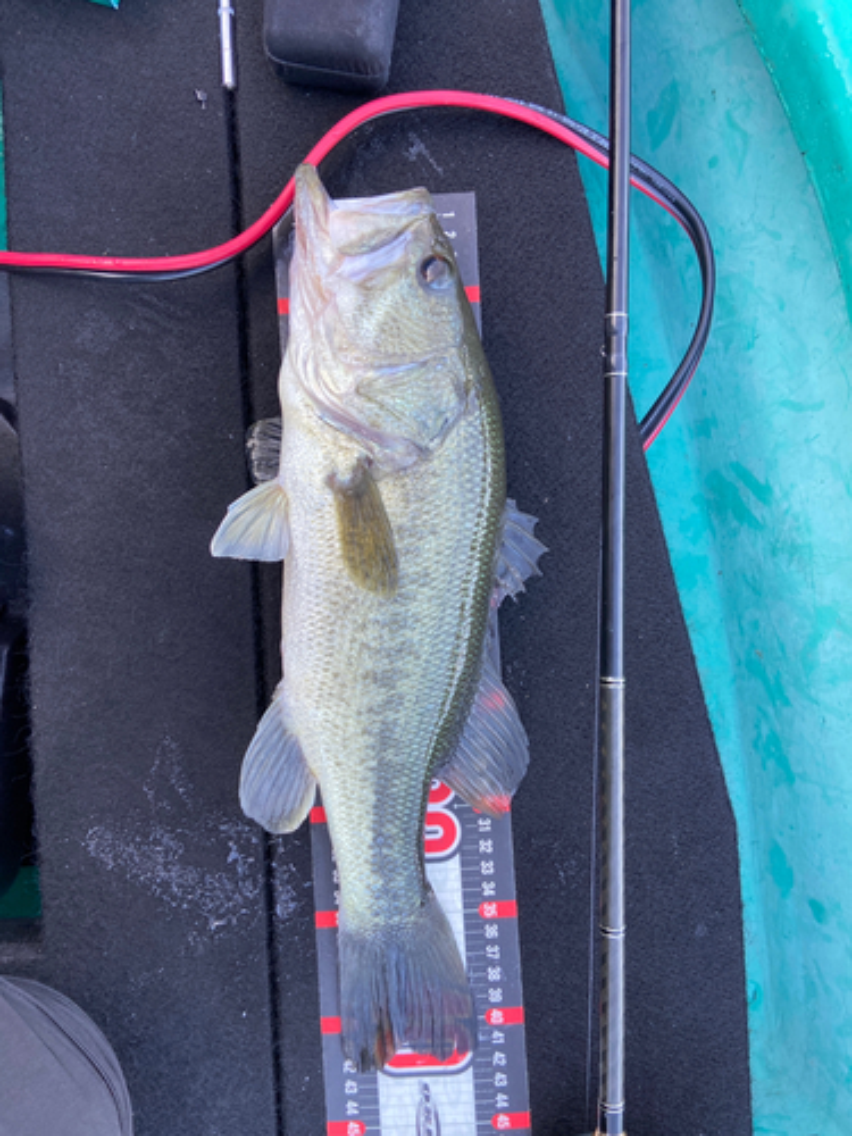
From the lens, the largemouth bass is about 0.459 metres away.
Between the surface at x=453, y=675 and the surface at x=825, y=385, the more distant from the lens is the surface at x=825, y=385.
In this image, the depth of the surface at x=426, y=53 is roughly 0.554 metres.
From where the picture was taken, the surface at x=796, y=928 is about 0.594 metres away.
